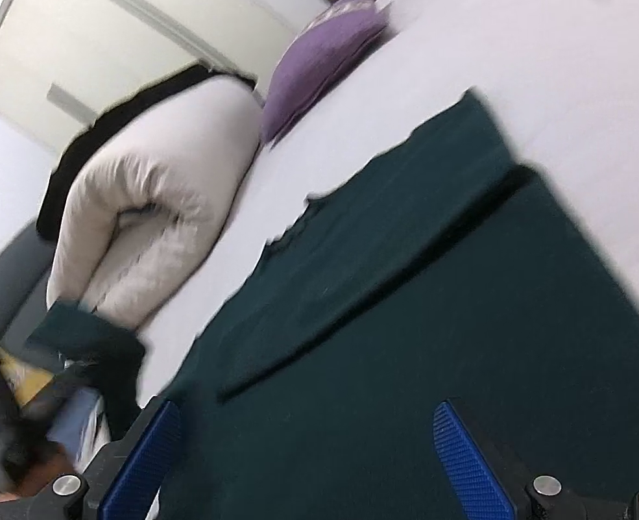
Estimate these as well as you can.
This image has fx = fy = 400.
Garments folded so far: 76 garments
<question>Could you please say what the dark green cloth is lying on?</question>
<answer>The dark green cloth is lying on a white, bed-like surface.</answer>
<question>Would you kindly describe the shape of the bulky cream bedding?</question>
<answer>It is a thick, rounded roll, folded over on itself.</answer>
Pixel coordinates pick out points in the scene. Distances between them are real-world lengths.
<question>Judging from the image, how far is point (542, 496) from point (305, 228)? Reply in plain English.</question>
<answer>Approximately 43.8 cm.</answer>
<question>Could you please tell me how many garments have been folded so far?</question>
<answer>76 garments</answer>
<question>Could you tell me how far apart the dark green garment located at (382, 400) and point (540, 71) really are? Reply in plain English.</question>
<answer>Best guess: 32.7 cm.</answer>
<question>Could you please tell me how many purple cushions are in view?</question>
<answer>One</answer>
